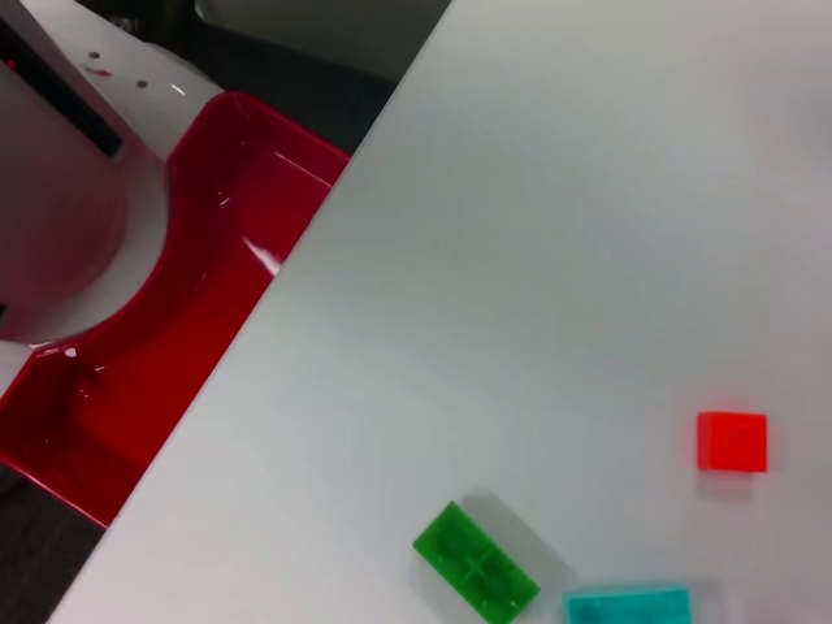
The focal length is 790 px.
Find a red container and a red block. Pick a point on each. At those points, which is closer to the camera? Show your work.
Red container: pixel (143, 378), depth ≈ 74.0 cm
Red block: pixel (733, 441), depth ≈ 21.2 cm
Compare the depths: 21.2 < 74.0
Closer to the camera: red block
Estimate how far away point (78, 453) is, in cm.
72.4
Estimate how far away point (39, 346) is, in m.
0.652
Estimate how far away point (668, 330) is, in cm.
22.5
